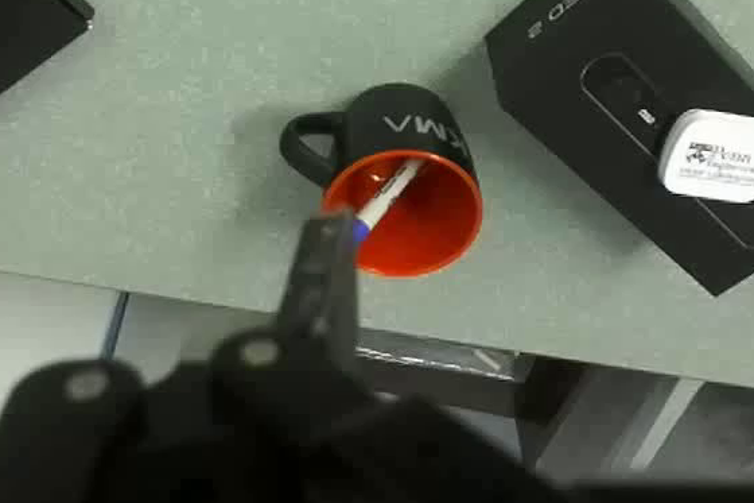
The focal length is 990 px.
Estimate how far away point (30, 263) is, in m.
0.66
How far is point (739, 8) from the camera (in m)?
0.58
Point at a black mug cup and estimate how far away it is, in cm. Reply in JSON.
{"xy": [396, 124], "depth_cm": 54.0}
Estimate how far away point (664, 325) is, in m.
0.71
